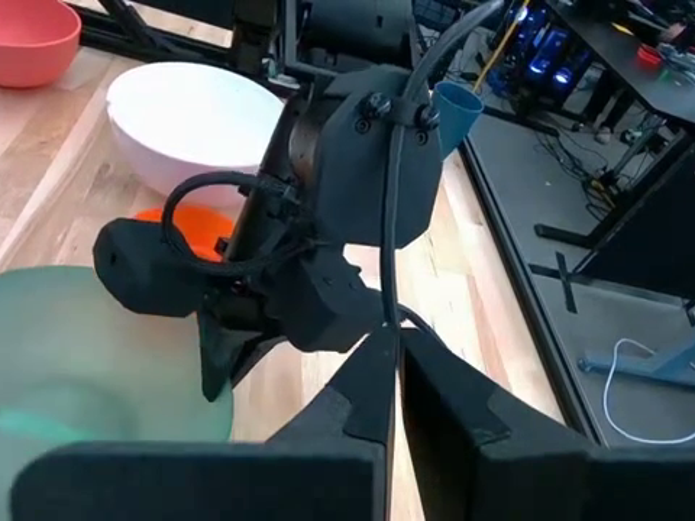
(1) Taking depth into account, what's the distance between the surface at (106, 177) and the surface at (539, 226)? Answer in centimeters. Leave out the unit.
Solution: 253.5
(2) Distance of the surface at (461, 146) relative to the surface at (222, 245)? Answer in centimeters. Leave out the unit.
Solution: 59.0
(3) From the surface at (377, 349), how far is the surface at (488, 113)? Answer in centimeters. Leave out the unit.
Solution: 388.3
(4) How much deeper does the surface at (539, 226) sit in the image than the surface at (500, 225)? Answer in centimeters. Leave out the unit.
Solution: 200.1
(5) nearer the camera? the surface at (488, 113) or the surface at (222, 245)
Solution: surface at (222, 245)
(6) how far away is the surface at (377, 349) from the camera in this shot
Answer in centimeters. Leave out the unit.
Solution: 8.9
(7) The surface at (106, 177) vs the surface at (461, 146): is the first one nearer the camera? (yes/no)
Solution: Yes.
